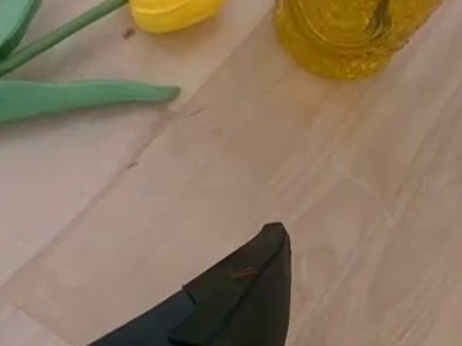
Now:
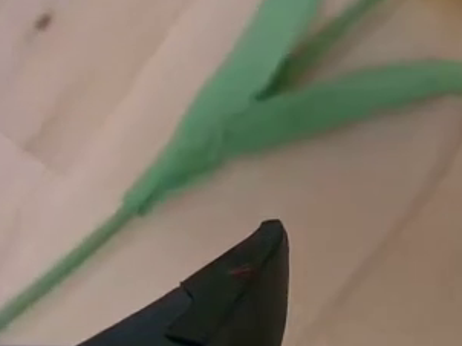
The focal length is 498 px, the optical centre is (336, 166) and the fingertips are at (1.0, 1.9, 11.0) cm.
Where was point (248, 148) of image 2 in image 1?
out of view
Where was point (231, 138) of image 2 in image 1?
out of view
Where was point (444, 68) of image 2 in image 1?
[133, 83]
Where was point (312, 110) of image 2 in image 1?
[11, 100]
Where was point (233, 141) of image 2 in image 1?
out of view
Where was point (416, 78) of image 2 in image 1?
[106, 88]
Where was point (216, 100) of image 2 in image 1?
out of view
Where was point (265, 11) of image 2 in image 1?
out of view
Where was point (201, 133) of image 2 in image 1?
out of view
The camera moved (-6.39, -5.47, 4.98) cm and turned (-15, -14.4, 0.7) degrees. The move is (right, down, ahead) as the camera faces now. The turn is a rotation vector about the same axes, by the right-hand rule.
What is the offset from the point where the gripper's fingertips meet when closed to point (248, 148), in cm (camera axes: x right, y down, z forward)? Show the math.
Same point in image 1: out of view, so can't triangulate
Depth ≈ 14.1 cm
Right of the camera = (x − centre x) × depth / focal length = (248 − 336) × 14.1 / 498 = -2.5 cm
Down from the camera = (y − centre y) × depth / focal length = (148 − 166) × 14.1 / 498 = -0.5 cm
Offset = (right, down, depth) − fingertips = (-2.5, -0.5, 14.1) − (1.0, 1.9, 11.0) = (-3.5, -2.4, 3.1) cm
Between the fingers? no
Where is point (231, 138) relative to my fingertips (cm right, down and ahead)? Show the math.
Same point in image 1: out of view, so can't triangulate
Depth ≈ 13.8 cm
Right of the camera = (x − centre x) × depth / focal length = (231 − 336) × 13.8 / 498 = -2.9 cm
Down from the camera = (y − centre y) × depth / focal length = (138 − 166) × 13.8 / 498 = -0.8 cm
Offset = (right, down, depth) − fingertips = (-2.9, -0.8, 13.8) − (1.0, 1.9, 11.0) = (-3.9, -2.7, 2.8) cm
Between the fingers? no
